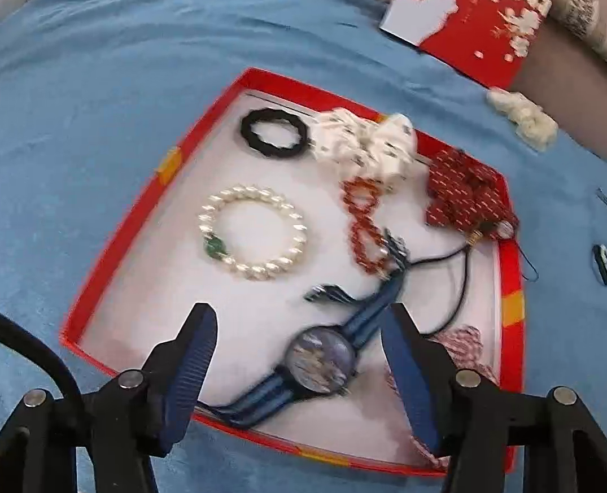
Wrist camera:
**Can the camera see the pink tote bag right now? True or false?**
false

